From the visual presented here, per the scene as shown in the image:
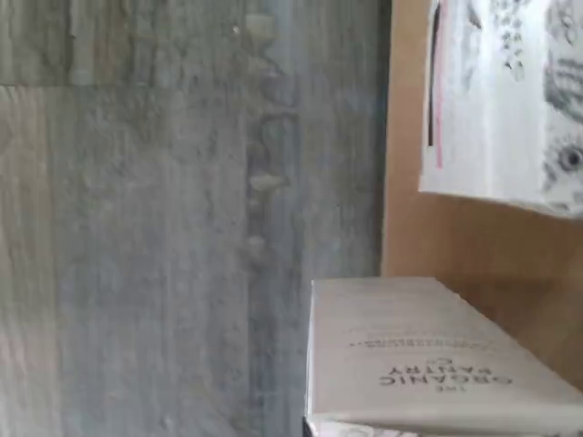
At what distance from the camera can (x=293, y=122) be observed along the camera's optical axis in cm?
39.9

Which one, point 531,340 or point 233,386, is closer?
point 531,340

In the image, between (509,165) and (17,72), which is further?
(17,72)

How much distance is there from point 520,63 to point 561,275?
20.9cm

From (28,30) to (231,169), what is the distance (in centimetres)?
17.4

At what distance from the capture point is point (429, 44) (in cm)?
29.8

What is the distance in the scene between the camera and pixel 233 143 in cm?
40.0

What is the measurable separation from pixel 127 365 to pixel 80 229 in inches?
4.23

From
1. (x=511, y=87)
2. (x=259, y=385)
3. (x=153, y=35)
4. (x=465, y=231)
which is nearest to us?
(x=511, y=87)

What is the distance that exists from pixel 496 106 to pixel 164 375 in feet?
1.07

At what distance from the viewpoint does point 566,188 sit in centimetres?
14.9

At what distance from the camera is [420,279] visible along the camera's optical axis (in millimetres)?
315

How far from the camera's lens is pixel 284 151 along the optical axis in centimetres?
40.1

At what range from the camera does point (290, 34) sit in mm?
393

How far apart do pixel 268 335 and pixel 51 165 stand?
0.662 ft

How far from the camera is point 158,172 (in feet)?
1.32

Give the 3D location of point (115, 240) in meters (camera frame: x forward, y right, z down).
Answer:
(0.407, -0.136, 0.009)

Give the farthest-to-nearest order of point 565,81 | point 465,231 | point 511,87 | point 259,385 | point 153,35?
point 259,385 → point 153,35 → point 465,231 → point 511,87 → point 565,81

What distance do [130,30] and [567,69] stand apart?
0.33 metres

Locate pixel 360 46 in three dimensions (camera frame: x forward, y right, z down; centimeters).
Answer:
(39.3, 4.3, -13.0)

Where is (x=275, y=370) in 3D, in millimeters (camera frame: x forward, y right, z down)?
(417, -18, 107)

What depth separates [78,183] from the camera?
40.3 centimetres

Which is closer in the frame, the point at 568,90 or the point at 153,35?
the point at 568,90
